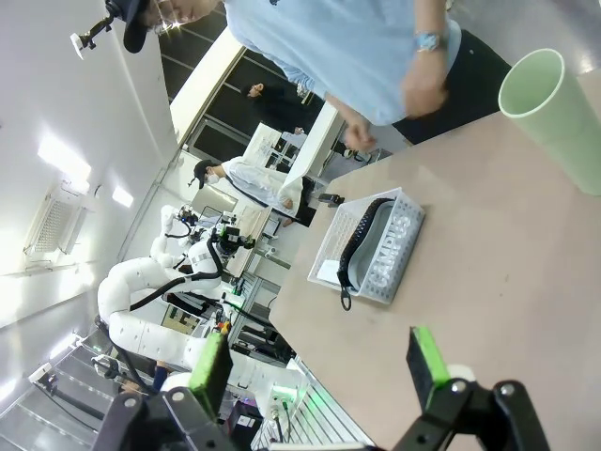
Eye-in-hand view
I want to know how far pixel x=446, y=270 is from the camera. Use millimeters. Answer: 488mm
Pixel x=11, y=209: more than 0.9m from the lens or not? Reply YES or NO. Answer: YES
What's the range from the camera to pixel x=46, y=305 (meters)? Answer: 3.059m
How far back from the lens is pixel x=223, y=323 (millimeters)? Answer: 2520mm
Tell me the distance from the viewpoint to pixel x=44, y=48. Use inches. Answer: 62.6in
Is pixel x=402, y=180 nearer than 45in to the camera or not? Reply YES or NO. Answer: YES
